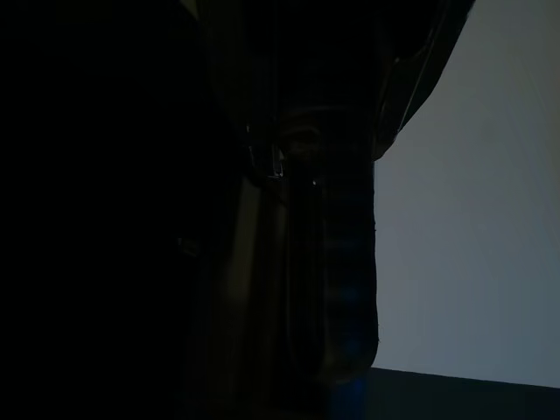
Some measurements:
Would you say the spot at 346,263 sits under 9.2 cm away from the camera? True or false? True
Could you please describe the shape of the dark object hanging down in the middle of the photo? Long with a rounded end
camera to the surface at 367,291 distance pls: The camera is 6.2 cm from the surface at 367,291.
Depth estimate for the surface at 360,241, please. Estimated at 6.3 cm.
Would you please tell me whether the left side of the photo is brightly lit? No, the left side is almost completely black.
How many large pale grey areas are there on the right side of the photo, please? There is one large pale grey area.
